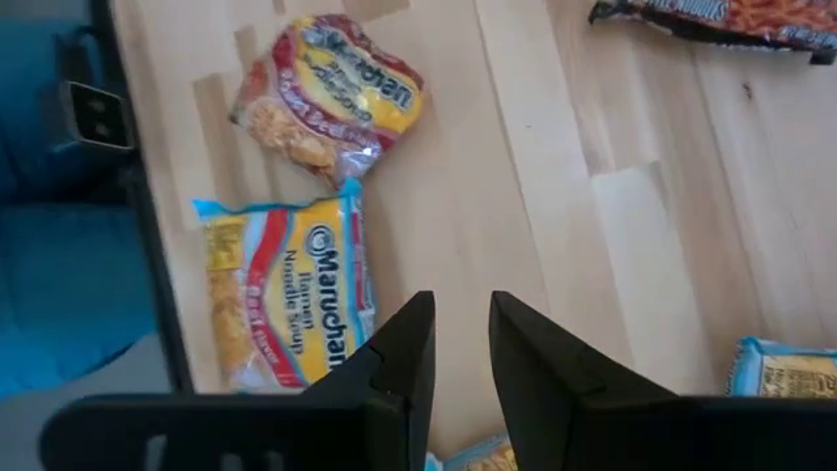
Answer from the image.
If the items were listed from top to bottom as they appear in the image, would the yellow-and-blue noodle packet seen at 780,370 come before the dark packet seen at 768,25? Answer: no
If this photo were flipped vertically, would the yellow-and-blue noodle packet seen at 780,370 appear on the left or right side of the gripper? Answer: right
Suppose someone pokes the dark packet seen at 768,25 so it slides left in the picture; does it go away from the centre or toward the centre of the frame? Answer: toward the centre
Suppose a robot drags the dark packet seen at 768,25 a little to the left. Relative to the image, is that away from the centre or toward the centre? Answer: toward the centre
